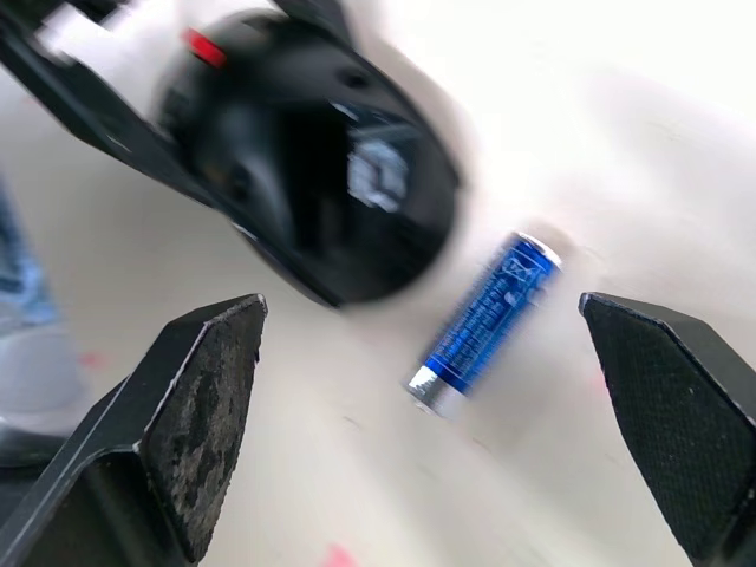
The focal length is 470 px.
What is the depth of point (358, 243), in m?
0.125
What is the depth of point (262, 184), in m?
0.125
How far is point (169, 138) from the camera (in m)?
0.140
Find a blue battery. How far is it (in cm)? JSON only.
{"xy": [523, 265], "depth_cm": 12.1}
